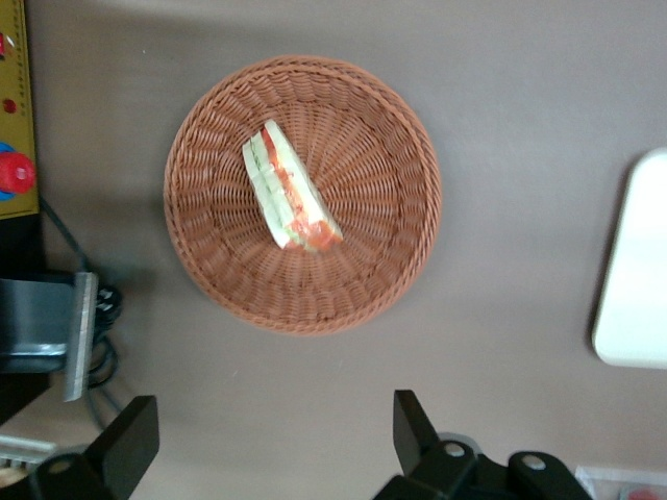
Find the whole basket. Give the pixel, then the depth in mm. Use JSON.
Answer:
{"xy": [376, 260], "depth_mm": 479}

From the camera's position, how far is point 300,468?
1.851 ft

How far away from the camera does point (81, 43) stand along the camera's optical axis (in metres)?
0.442

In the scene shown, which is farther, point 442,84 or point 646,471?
point 646,471

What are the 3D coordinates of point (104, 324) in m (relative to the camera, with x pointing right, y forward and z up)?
(-0.284, 0.493, -0.085)

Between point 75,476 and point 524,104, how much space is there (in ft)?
1.662

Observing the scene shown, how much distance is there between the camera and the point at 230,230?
0.477m

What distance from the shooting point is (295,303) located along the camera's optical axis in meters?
0.482

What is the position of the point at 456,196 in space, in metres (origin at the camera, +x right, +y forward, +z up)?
(0.143, 0.480, 0.070)

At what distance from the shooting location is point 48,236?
491mm

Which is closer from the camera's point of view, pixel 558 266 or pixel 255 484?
pixel 558 266

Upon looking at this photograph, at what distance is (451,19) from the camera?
1.434ft

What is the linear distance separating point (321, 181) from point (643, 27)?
15.26 inches

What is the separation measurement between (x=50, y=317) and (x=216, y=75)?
32.6 centimetres

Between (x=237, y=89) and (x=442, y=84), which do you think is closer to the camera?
(x=237, y=89)

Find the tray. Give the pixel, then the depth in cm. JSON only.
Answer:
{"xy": [636, 271], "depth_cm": 49.6}

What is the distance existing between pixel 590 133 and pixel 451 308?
0.259 meters

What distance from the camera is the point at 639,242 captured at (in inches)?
19.24

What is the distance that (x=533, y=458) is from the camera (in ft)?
0.321
